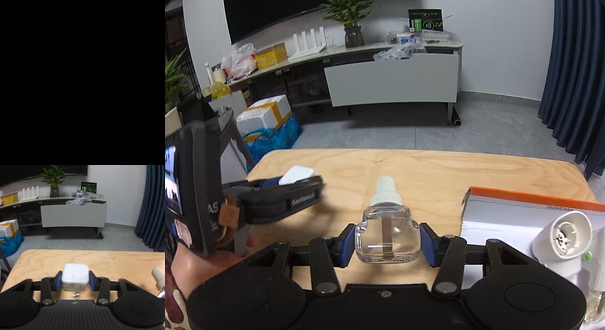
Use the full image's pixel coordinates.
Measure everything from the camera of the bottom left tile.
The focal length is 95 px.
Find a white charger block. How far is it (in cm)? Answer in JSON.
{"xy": [75, 276], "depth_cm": 13.1}
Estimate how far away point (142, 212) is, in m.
1.034
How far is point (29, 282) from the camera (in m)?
0.086
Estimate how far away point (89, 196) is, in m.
0.912
